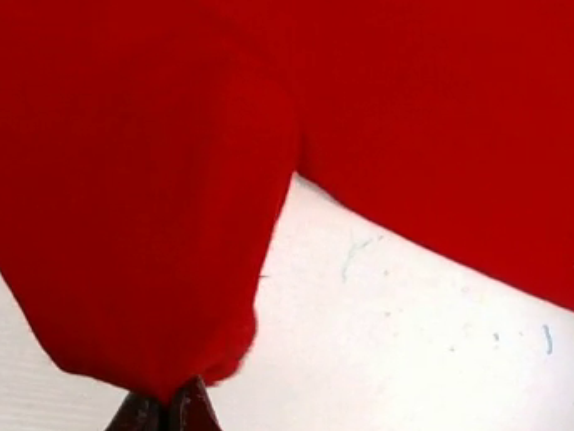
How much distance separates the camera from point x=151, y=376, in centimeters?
Estimated at 13.2 cm.
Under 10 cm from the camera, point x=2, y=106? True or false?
False
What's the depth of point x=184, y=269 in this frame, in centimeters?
Estimated at 24.9 cm.
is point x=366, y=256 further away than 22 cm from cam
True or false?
True
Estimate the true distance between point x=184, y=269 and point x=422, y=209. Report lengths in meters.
It's about 0.131 m.
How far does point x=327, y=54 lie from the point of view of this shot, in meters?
Looks like 0.274 m.
